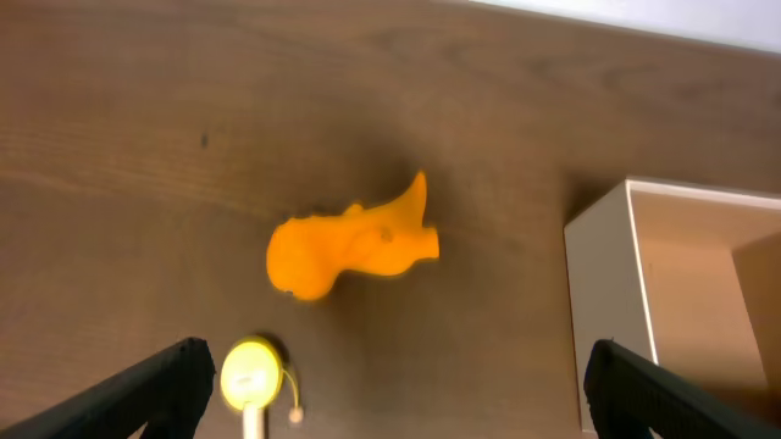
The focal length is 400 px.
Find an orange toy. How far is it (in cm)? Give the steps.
Position in the image: (372, 242)
Edge pixels: (268, 274), (423, 218)
Span in pixels = √((423 - 268)² + (274 - 218)²) = 165 px
Actual span ≈ 13.2 cm
Depth = focal length · actual span / span in pixels = 400 · 13.2 / 165 = 32.0 cm
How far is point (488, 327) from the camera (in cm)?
35.5
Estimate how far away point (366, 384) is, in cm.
32.6
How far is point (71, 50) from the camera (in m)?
0.43
